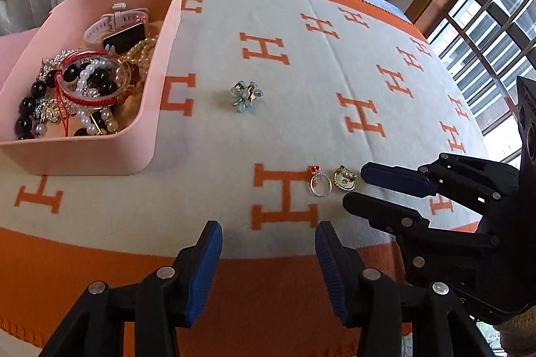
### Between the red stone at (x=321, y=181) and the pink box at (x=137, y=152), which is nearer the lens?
The pink box is closest.

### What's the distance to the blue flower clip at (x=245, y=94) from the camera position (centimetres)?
Roughly 16.9 centimetres.

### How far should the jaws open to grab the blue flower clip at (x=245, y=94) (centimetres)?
I'd estimate 2.3 centimetres.

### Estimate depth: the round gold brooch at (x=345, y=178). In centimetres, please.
Its depth is about 17.5 centimetres.

